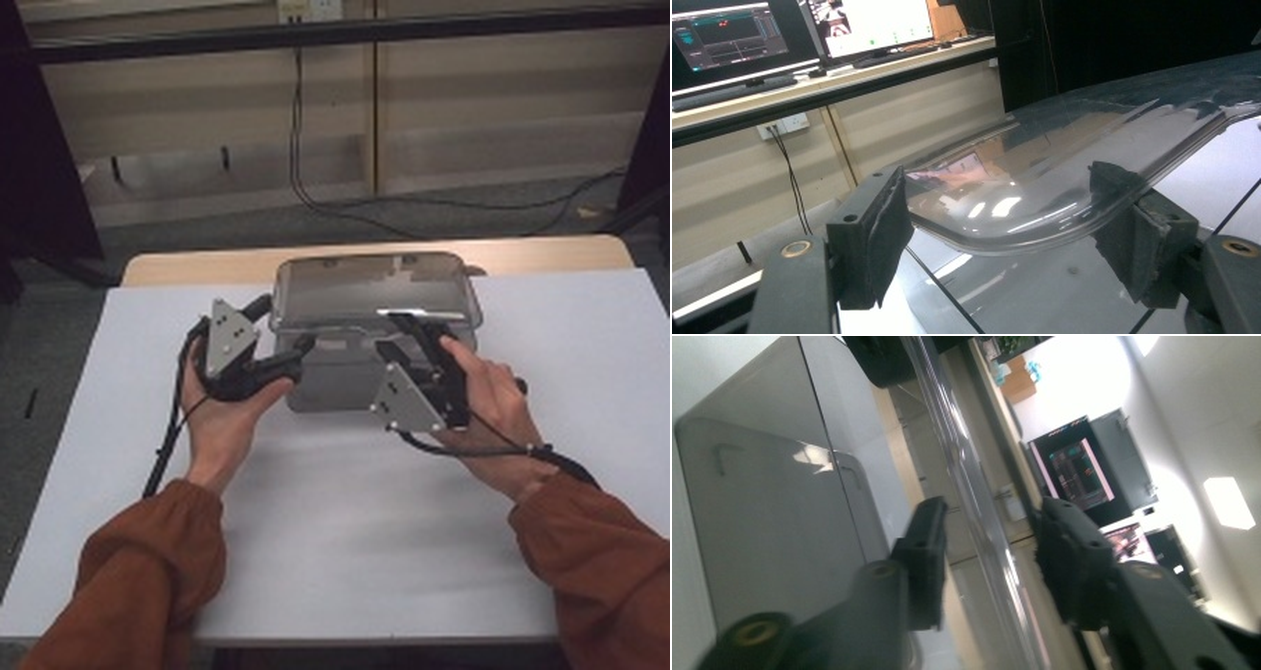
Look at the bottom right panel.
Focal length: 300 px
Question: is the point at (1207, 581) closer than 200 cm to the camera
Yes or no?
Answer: no

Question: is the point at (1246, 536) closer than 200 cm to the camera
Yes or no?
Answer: no

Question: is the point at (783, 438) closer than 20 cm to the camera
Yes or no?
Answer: yes

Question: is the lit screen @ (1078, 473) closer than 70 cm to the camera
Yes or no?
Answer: no

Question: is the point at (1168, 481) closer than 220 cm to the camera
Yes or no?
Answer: no

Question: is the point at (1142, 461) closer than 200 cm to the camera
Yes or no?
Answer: no

